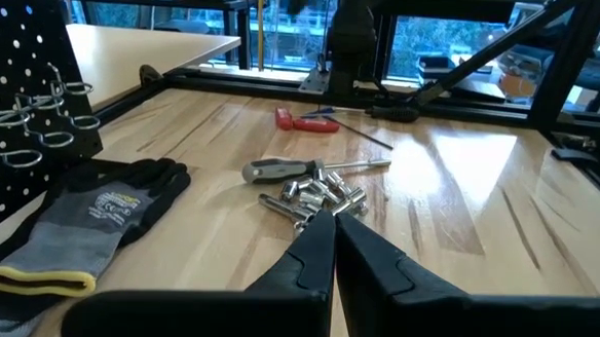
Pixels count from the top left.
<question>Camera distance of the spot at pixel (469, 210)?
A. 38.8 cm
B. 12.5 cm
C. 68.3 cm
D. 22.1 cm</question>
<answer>A</answer>
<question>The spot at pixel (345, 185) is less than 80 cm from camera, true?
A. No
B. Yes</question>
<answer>B</answer>
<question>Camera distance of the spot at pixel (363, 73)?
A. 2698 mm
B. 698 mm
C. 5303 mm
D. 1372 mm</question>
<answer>B</answer>
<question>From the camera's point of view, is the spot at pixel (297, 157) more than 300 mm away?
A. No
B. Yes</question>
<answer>B</answer>
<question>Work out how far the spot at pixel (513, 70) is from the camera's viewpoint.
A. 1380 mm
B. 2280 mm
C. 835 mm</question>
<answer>B</answer>
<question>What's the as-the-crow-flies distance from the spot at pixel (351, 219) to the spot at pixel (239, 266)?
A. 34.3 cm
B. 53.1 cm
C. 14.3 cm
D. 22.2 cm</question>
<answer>D</answer>
